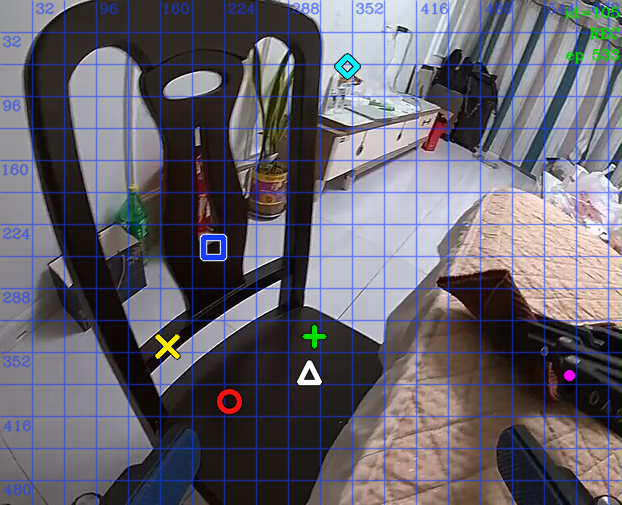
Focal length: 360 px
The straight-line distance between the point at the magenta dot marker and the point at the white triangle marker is 46.1 cm.
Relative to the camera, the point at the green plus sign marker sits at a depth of 60.1 cm.
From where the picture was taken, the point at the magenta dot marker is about 11.3 cm away.
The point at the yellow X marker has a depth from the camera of 42.4 cm.
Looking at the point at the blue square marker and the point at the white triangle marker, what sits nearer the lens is the point at the blue square marker.
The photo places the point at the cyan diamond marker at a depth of 185.6 cm.
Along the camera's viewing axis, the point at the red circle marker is 47.4 cm out.
